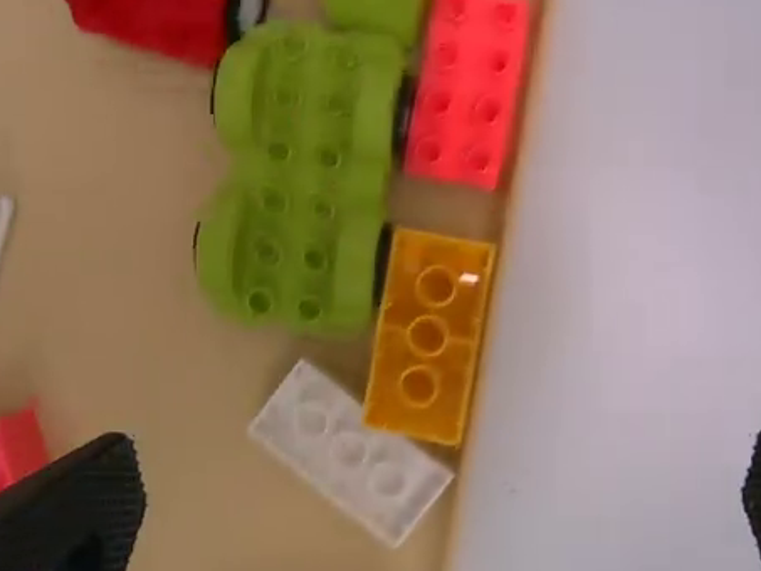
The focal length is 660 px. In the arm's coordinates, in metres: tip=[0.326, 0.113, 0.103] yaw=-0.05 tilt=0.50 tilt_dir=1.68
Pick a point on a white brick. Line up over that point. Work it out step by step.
White brick: at (348, 449)
Where the gripper would land: (475, 353)
Gap right in the picture ≈ -0.043 m
Gap up in the picture ≈ -0.034 m
Picture right, in the arm's axes = (cos(yaw), sin(yaw)) = (cos(-0.05), sin(-0.05)) = (0.999, -0.050)
Picture up, in the arm's axes = (-sin(yaw), cos(yaw)) = (0.050, 0.999)
Move = gap right · picture right + gap up · picture up = -0.043 · (0.999, -0.050) + (-0.034) · (0.050, 0.999) = (-0.045, -0.032) m
Target = tip + move = (0.326, 0.113) + (-0.045, -0.032) = (0.281, 0.081) m
Length of the move = √((-0.045)² + (-0.032)²) = 0.055 m
Lined up already (within 0.02 m)? 0.055 ≥ 0.02, so no
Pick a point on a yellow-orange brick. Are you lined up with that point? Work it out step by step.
Yellow-orange brick: at (429, 331)
Where the gripper would land: (475, 353)
Gap right in the picture ≈ -0.014 m
Gap up in the picture ≈ 0.007 m
Picture right, in the arm's axes = (cos(yaw), sin(yaw)) = (cos(-0.05), sin(-0.05)) = (0.999, -0.050)
Picture up, in the arm's axes = (-sin(yaw), cos(yaw)) = (0.050, 0.999)
Move = gap right · picture right + gap up · picture up = -0.014 · (0.999, -0.050) + 0.007 · (0.050, 0.999) = (-0.014, 0.008) m
Target = tip + move = (0.326, 0.113) + (-0.014, 0.008) = (0.312, 0.121) m
Length of the move = √((-0.014)² + 0.008²) = 0.016 m
Lined up (within 0.02 m)? 0.016 < 0.02, so yes
